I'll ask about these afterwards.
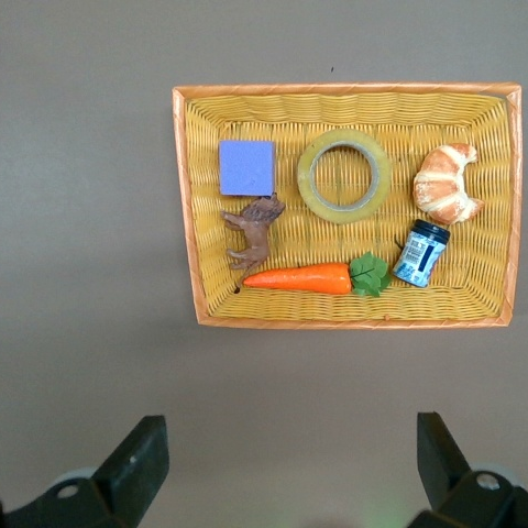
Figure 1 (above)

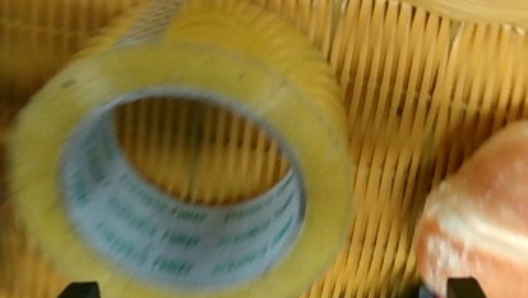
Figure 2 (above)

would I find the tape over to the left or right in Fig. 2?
left
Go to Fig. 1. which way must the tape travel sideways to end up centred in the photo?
left
